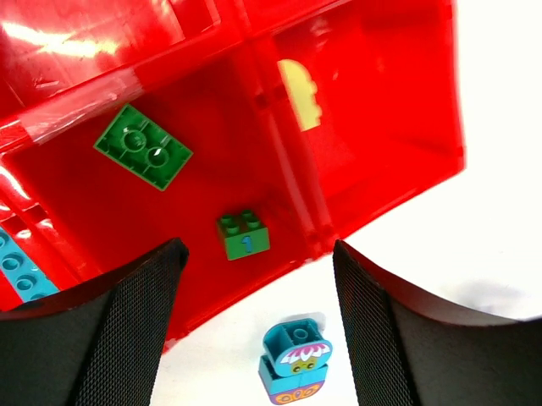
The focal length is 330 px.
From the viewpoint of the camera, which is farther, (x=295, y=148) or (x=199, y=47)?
(x=295, y=148)

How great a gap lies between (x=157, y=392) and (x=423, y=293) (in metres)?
0.300

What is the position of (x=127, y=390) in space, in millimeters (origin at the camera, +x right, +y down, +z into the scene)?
(-42, 54, 96)

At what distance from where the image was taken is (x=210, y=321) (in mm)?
295

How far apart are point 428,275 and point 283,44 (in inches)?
12.24

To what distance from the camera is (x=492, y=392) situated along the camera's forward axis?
0.048 m

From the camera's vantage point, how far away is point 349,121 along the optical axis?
0.869 feet

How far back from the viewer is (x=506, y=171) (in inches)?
14.68

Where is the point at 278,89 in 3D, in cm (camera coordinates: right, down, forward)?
(0.4, -5.5, 15.7)

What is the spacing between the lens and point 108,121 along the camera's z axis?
0.652 ft

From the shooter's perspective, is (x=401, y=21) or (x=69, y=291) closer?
(x=69, y=291)

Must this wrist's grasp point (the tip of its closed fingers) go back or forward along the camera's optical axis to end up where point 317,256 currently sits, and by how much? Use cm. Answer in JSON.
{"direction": "forward", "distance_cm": 5.8}

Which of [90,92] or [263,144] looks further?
[263,144]

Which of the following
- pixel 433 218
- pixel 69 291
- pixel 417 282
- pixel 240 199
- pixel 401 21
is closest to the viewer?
pixel 69 291

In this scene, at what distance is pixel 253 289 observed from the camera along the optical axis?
0.244 metres

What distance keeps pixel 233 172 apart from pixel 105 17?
120 mm

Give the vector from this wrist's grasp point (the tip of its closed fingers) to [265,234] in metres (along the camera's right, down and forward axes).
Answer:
(0.003, 0.004, 0.090)

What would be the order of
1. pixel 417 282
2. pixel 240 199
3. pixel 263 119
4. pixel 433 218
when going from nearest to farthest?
pixel 263 119 < pixel 240 199 < pixel 433 218 < pixel 417 282

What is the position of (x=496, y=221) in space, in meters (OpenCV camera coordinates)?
(0.278, 0.020, 0.402)

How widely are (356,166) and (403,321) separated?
0.741ft

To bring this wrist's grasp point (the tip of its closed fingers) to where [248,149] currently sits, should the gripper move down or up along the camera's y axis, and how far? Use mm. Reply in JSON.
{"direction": "up", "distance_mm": 52}

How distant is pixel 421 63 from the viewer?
0.674 ft

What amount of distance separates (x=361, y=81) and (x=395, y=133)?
49 mm

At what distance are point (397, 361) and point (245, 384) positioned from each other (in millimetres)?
313

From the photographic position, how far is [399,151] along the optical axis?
0.886ft

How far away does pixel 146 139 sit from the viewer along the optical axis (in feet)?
0.667

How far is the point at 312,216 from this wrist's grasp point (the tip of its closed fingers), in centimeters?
5.6
